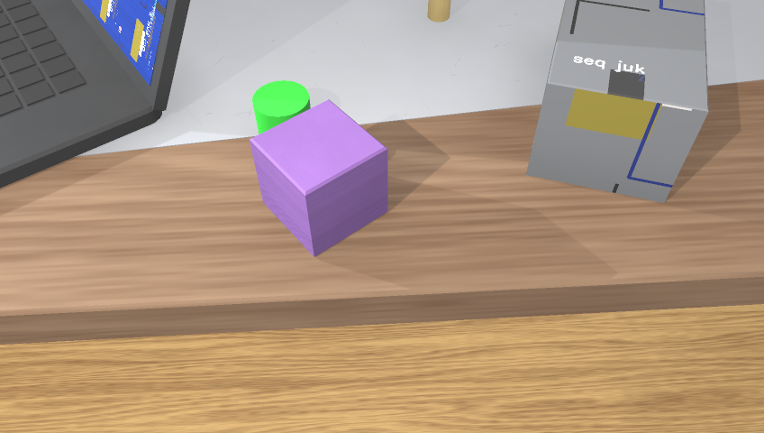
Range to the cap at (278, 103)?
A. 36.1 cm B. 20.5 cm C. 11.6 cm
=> A.
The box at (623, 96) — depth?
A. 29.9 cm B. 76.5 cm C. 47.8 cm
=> A.
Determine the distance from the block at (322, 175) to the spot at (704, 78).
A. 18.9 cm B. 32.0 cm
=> A.
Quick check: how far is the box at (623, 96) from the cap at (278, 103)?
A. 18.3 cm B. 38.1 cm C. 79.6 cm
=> A.
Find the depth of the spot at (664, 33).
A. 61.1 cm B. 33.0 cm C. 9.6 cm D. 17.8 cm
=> B.
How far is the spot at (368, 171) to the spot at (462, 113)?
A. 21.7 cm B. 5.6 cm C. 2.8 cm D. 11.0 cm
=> D.
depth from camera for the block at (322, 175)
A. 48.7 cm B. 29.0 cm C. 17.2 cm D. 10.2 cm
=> B.
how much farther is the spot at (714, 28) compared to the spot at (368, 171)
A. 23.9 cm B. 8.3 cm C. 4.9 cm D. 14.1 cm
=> D.
